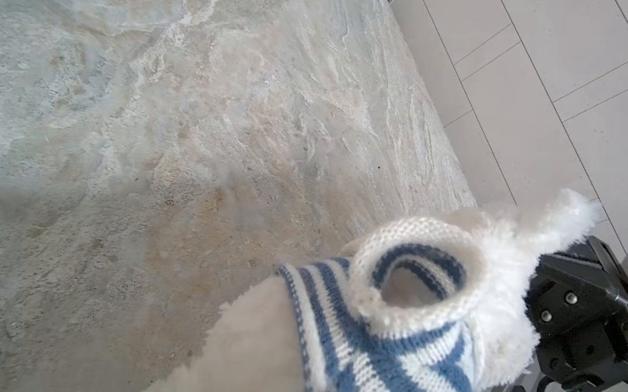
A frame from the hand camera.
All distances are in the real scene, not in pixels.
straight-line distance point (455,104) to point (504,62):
0.114 metres
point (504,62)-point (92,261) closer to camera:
point (92,261)
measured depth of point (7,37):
0.253 metres
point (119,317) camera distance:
0.234 metres
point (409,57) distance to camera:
0.737 metres
